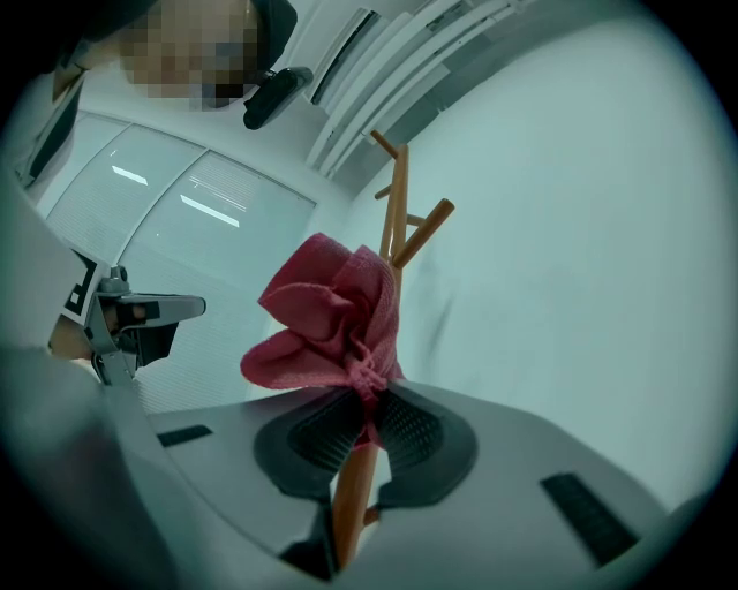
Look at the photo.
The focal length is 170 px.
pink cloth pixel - x=329, y=324
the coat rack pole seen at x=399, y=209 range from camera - 24.0 cm.
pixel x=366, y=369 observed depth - 9.3 cm.
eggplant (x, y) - Not in the image.
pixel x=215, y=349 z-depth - 72.0 cm.
